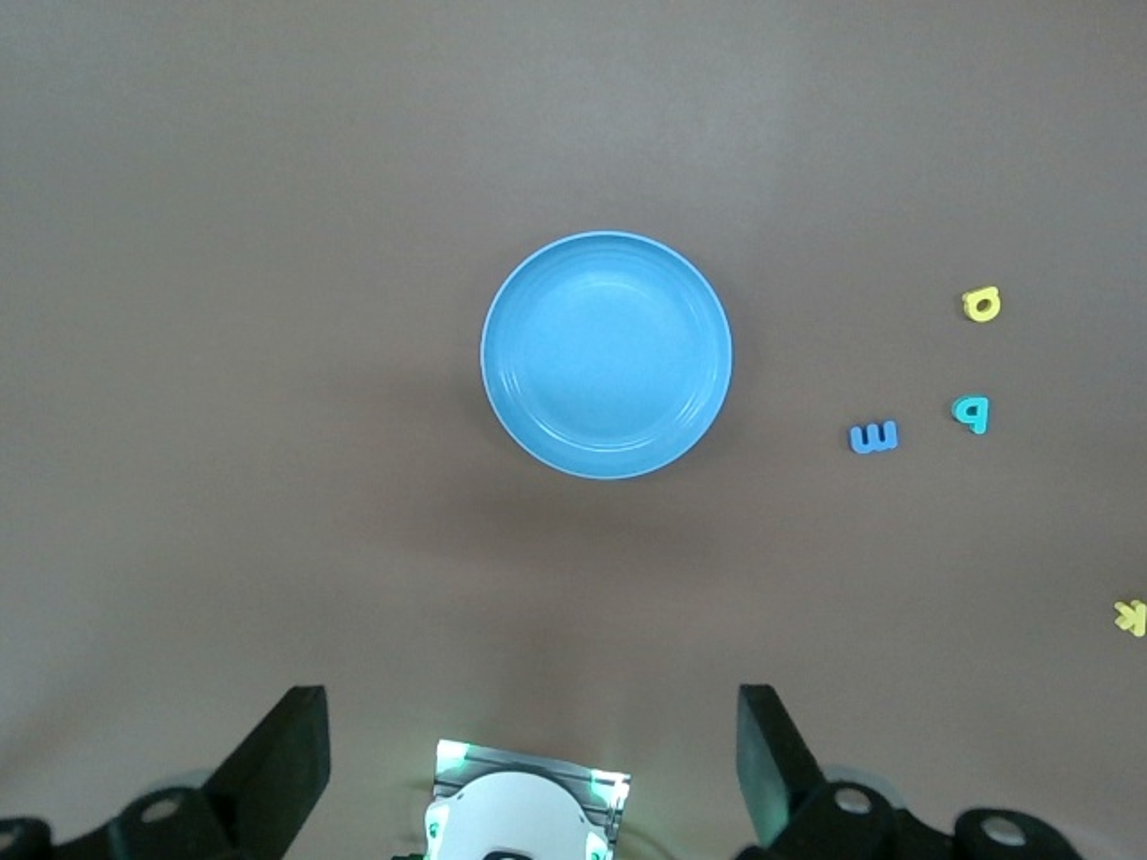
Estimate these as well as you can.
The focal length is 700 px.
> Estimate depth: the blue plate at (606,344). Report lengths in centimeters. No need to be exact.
57 cm from the camera.
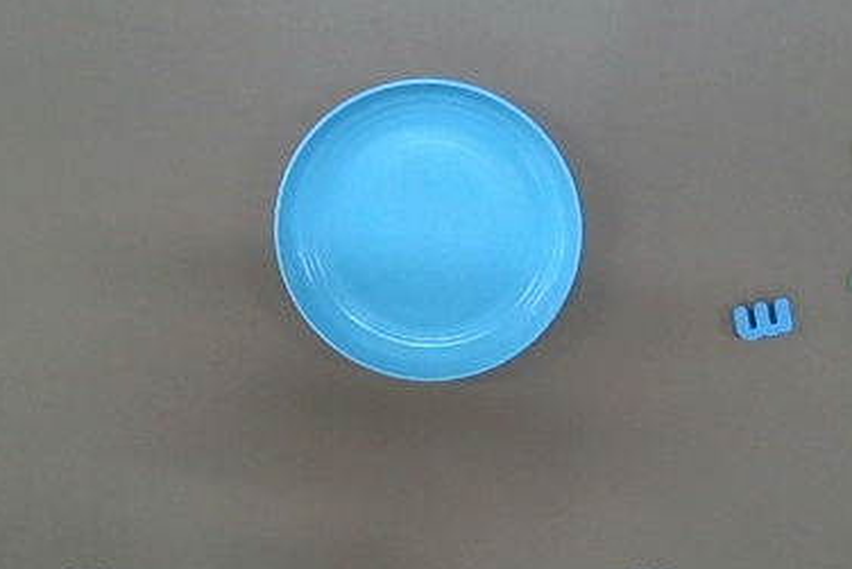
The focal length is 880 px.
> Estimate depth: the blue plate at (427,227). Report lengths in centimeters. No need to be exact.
58 cm from the camera.
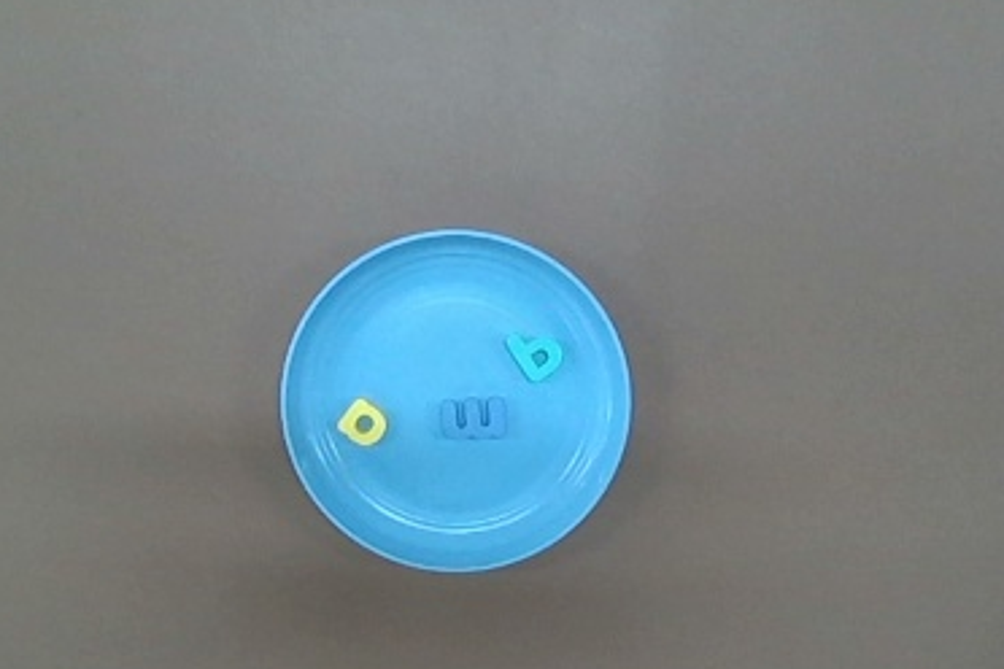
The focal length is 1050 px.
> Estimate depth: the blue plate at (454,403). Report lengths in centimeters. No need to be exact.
61 cm from the camera.
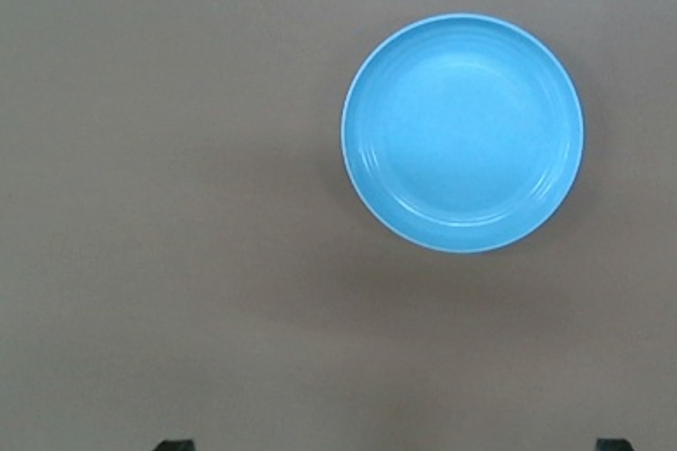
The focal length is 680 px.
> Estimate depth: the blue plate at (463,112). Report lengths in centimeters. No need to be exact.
57 cm from the camera.
